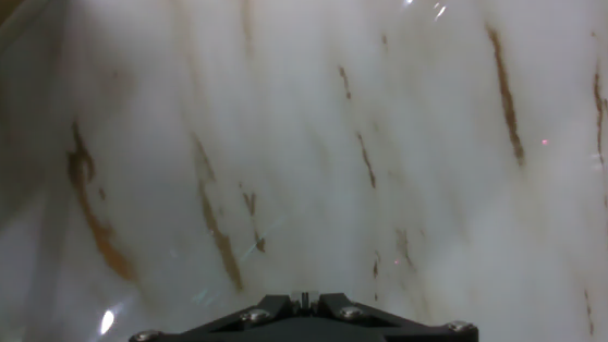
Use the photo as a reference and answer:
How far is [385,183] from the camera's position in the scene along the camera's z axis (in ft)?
1.025

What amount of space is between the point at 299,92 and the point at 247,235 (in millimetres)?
98

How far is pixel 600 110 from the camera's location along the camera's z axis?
304 millimetres

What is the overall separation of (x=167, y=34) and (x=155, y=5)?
0.020 m

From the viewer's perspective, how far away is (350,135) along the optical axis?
314 mm

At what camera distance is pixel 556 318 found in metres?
0.306

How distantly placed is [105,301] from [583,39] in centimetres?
34.7

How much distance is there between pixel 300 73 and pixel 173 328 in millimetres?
184

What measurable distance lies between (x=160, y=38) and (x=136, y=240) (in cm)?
13.2

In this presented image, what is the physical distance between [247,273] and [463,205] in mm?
144

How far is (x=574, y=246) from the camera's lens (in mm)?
305

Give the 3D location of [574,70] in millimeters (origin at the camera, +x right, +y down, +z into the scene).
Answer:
(169, -63, 305)

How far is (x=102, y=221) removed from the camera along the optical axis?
1.064 ft

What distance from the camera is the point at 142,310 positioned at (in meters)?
0.323

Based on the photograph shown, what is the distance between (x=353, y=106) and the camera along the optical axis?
314 mm

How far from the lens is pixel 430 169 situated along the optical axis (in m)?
0.311

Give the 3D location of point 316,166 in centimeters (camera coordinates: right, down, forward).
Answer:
(0.8, -0.3, 31.5)

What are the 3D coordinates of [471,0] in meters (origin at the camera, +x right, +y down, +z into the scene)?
(0.106, -0.108, 0.309)
